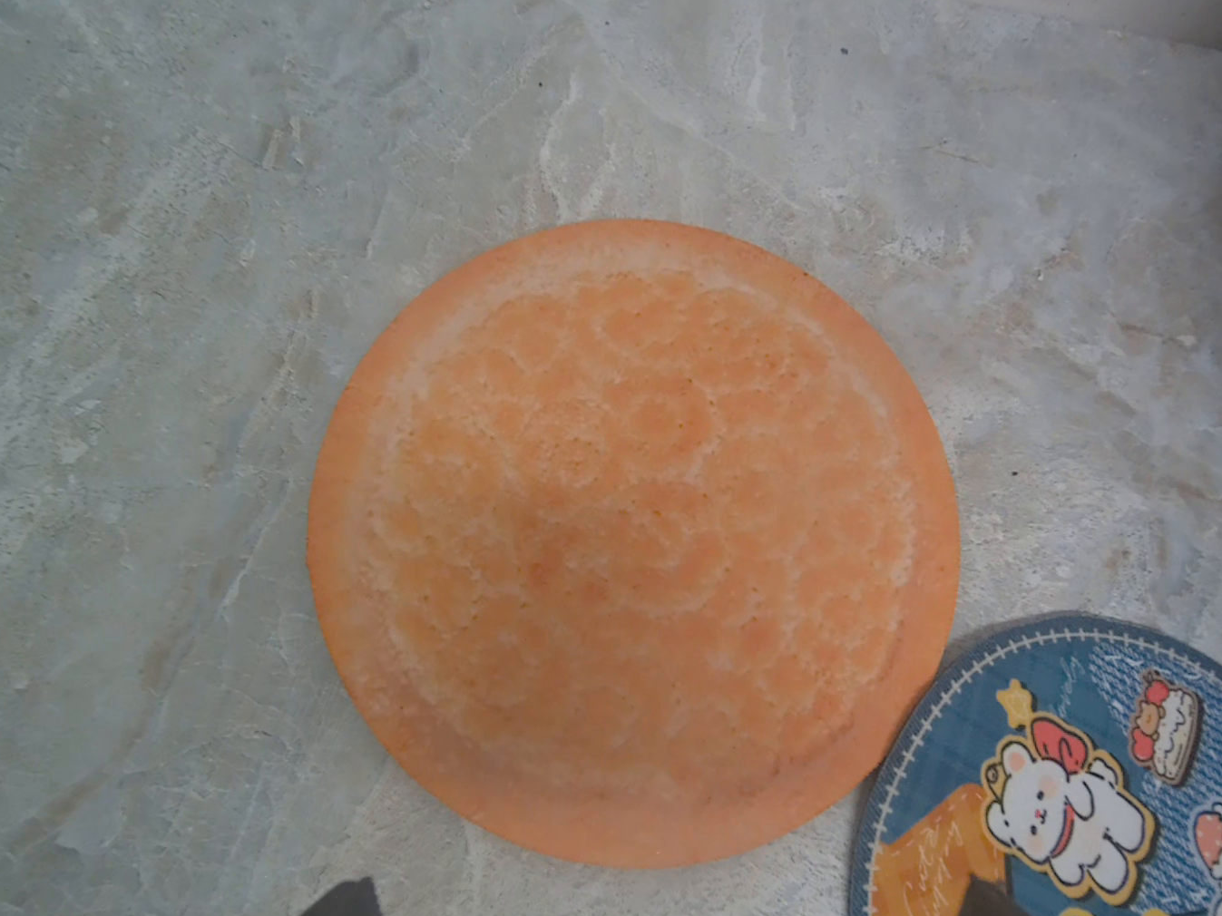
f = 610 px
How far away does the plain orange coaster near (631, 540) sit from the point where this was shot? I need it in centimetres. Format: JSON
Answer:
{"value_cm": 18.9}
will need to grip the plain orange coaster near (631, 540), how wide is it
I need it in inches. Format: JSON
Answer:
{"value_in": 8.0}
